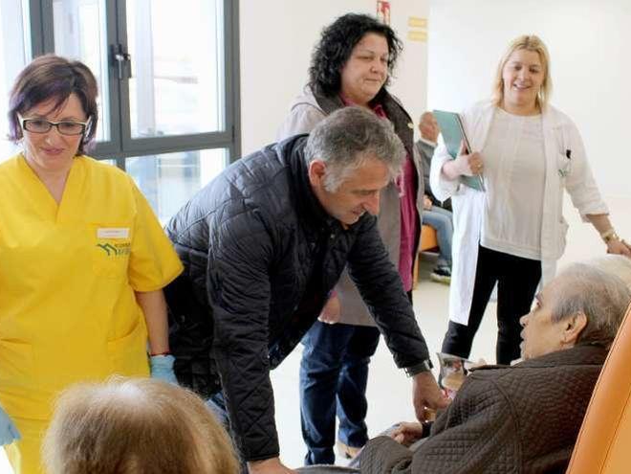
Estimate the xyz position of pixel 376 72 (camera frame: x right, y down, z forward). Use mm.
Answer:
(187, -506, 2357)

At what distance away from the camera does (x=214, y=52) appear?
13.7ft

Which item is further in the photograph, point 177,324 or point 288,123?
point 288,123

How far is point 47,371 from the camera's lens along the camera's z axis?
1.61 meters

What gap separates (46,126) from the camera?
1.55 meters

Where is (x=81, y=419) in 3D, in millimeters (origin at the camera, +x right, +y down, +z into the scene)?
(-235, 184, 786)

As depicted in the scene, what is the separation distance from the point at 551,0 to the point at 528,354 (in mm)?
7800

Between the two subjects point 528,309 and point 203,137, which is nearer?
point 528,309

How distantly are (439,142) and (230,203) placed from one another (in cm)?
160

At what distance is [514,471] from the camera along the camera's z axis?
1245 millimetres

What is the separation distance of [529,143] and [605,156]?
20.9 ft

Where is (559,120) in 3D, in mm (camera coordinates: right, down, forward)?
(900, -430, 2790)

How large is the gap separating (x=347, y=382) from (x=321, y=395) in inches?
6.6

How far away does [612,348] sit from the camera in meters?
1.20

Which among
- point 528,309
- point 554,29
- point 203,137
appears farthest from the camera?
point 554,29

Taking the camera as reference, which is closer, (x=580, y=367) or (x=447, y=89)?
(x=580, y=367)

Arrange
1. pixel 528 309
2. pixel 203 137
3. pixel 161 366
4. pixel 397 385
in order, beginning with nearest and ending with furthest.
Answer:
pixel 161 366
pixel 528 309
pixel 397 385
pixel 203 137

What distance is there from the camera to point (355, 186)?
1576mm

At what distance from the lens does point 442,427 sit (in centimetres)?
140

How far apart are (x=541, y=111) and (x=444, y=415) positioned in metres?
1.71

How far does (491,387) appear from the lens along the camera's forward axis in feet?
4.25

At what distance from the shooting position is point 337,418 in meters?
2.91

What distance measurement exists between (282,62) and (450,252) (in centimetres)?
175
